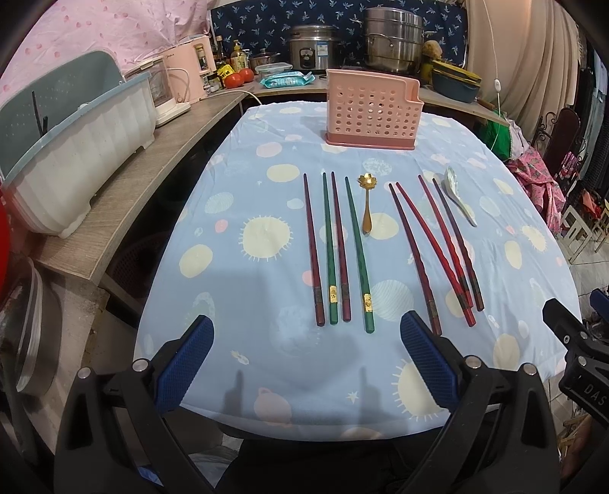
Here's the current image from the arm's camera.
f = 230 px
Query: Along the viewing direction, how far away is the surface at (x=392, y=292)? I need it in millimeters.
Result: 231mm.
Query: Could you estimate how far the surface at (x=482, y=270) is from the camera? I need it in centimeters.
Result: 23.7cm.
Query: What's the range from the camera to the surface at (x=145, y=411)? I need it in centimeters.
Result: 4.1cm.
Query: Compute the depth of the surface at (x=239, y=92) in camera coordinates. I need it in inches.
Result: 25.3in.
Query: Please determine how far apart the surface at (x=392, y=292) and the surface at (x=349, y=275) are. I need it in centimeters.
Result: 5.0cm.
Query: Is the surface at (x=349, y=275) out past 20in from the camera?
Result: No.
